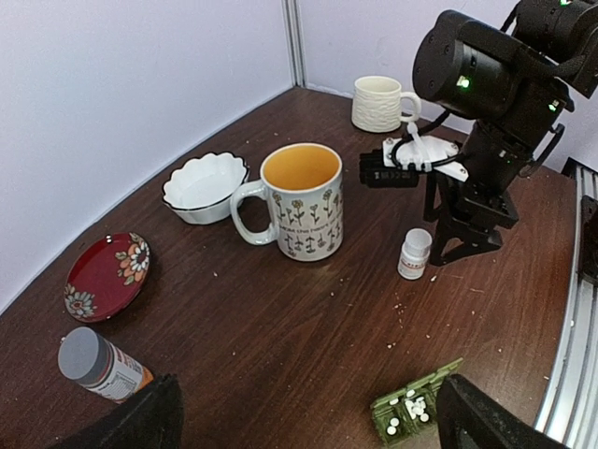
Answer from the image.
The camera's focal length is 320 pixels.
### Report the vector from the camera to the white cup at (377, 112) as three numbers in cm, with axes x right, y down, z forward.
(12.8, -22.5, 54.6)

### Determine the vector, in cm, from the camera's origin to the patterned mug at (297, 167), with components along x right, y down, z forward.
(-1.2, -7.9, 36.9)

